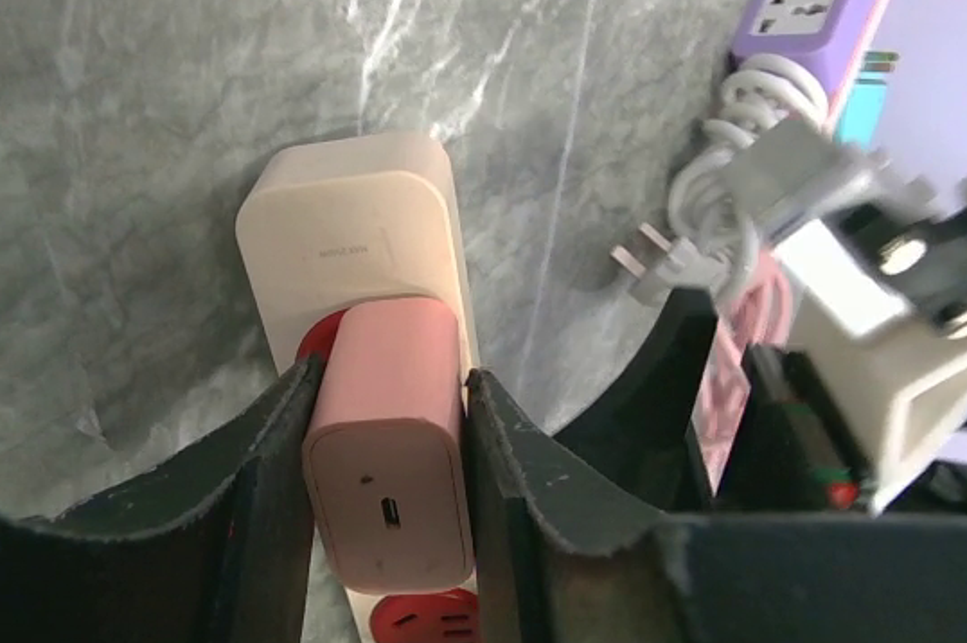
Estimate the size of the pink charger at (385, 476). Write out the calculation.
Actual span: about 5.7 cm
Opposite edges: (375, 301), (393, 592)
Span in the image = sqrt((393 - 375)^2 + (592 - 301)^2) = 292 px
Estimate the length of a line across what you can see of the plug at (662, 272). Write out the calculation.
Actual span: about 3.3 cm
Opposite edges: (642, 303), (685, 238)
Span in the image = sqrt((685 - 642)^2 + (303 - 238)^2) = 78 px
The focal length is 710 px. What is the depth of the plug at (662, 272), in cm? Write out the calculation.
Depth = focal length * actual span / span in the image = 710 * 3.3 / 78 = 30.0 cm
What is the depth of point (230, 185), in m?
0.17
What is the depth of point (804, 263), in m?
0.14
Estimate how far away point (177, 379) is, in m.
0.17
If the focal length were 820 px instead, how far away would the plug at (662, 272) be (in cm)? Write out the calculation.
Depth = focal length * actual span / span in the image = 820 * 3.3 / 78 = 34.7 cm
